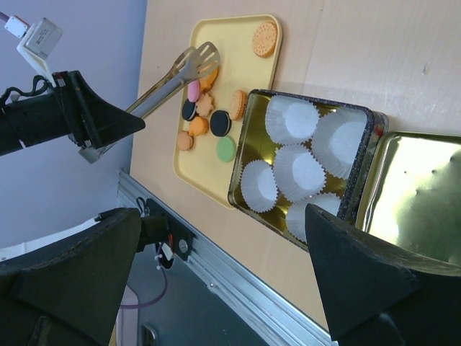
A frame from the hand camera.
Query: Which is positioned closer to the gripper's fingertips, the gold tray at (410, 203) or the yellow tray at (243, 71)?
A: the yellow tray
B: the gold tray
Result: B
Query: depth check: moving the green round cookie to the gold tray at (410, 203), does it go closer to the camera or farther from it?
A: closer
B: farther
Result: A
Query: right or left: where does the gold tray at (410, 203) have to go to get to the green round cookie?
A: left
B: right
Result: A
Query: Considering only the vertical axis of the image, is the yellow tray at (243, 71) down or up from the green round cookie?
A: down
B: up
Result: B
